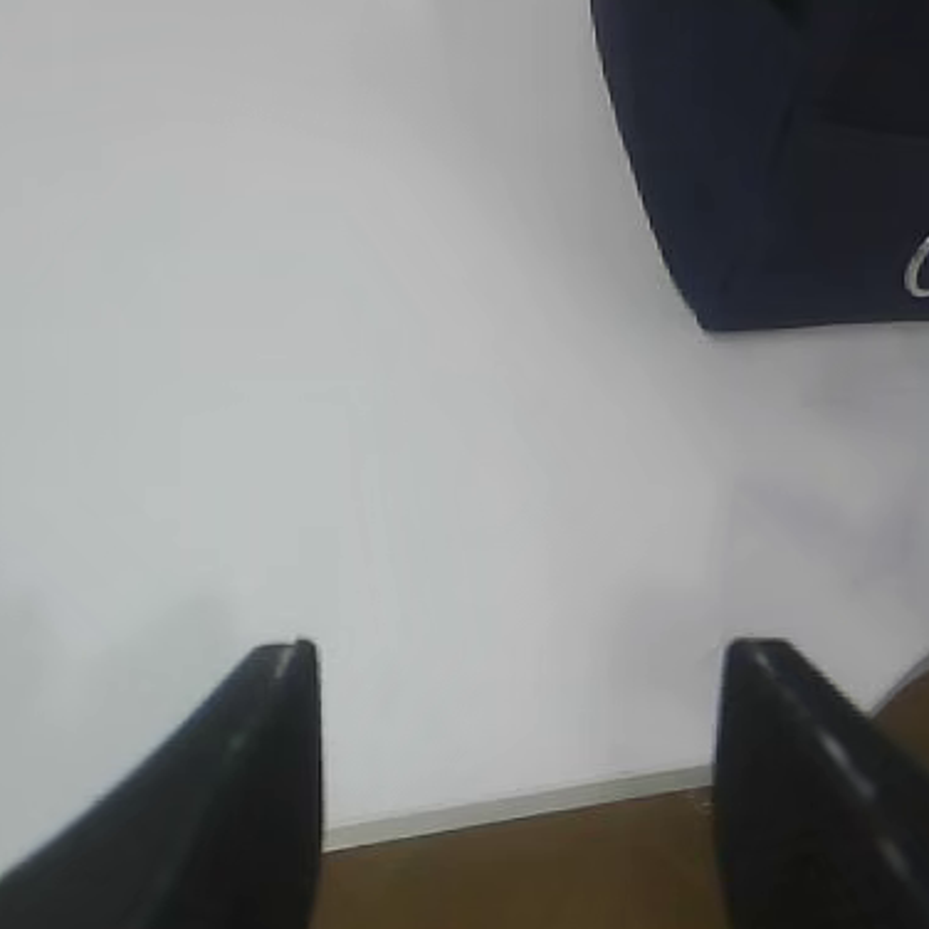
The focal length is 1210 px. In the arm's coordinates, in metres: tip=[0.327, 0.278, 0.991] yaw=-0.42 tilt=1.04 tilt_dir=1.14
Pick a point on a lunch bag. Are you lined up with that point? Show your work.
Lunch bag: pixel (819, 77)
Going straight down, the gripper lands: below the picture
Gap right in the picture ≈ 0.088 m
Gap up in the picture ≈ 0.233 m
Picture right, in the arm's axes = (cos(yaw), sin(yaw)) = (cos(-0.42), sin(-0.42)) = (0.913, -0.408)
Picture up, in the arm's axes = (-sin(yaw), cos(yaw)) = (0.408, 0.913)
Move = gap right × picture right + gap up × picture up = 0.088 × (0.913, -0.408) + 0.233 × (0.408, 0.913) = (0.175, 0.177) m
Goal = tip + move = (0.327, 0.278) + (0.175, 0.177) = (0.502, 0.455) m
Distance to move = √(0.175² + 0.177²) = 0.249 m
Lined up (within 0.02 m)? 0.249 ≥ 0.02, so no
